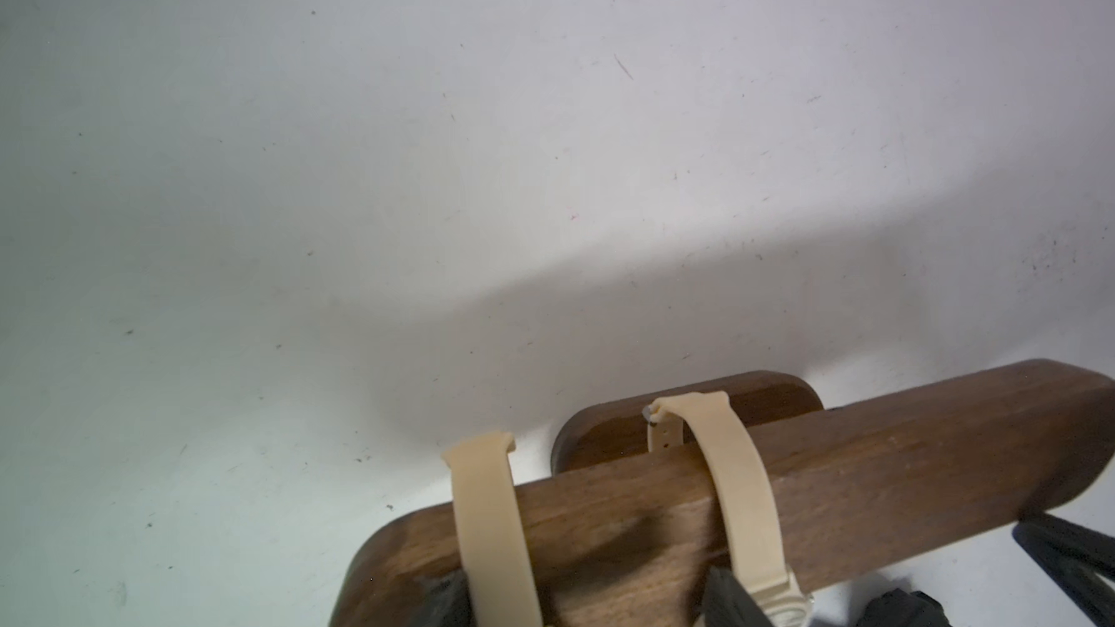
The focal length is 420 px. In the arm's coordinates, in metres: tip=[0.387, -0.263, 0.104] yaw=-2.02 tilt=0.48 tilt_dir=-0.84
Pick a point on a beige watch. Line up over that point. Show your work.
Beige watch: pixel (500, 571)
Where the gripper would land: (591, 588)
Offset right in the image ≈ -0.020 m
Offset up in the image ≈ 0.009 m
Image right, in the arm's axes = (cos(yaw), sin(yaw)) = (cos(-2.02), sin(-2.02)) = (-0.434, -0.901)
Image up, in the arm's axes = (-sin(yaw), cos(yaw)) = (0.901, -0.434)
Move = offset right · image right + offset up · image up = -0.020 · (-0.434, -0.901) + 0.009 · (0.901, -0.434) = (0.017, 0.014) m
Goal = tip + move = (0.387, -0.263) + (0.017, 0.014) = (0.404, -0.249) m
Distance to move = √(0.017² + 0.014²) = 0.022 m
Lined up to begin with (within 0.02 m)? 0.022 ≥ 0.02, so no
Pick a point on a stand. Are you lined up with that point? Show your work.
Stand: pixel (844, 493)
Where the gripper would land: (591, 588)
Offset right in the image ≈ 0.070 m
Offset up in the image ≈ 0.015 m
Image right, in the arm's axes = (cos(yaw), sin(yaw)) = (cos(-2.02), sin(-2.02)) = (-0.434, -0.901)
Image up, in the arm's axes = (-sin(yaw), cos(yaw)) = (0.901, -0.434)
Move = offset right · image right + offset up · image up = 0.070 · (-0.434, -0.901) + 0.015 · (0.901, -0.434) = (-0.017, -0.070) m
Goal = tip + move = (0.387, -0.263) + (-0.017, -0.070) = (0.370, -0.333) m
Distance to move = √((-0.017)² + (-0.070)²) = 0.072 m
Lined up (within 0.02 m)? 0.072 ≥ 0.02, so no
